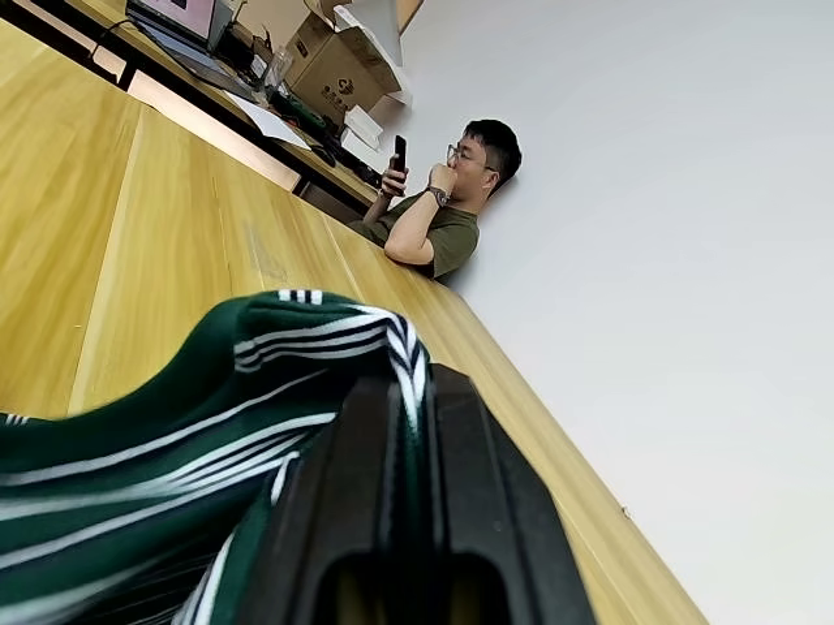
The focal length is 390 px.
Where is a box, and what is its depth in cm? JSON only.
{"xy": [340, 72], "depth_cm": 141.7}
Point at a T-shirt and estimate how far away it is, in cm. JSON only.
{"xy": [452, 248], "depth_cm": 108.8}
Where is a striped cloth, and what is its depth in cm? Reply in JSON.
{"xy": [239, 393], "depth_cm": 9.8}
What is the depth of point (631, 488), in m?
0.740
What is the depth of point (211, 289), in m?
0.431
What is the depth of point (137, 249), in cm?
39.8
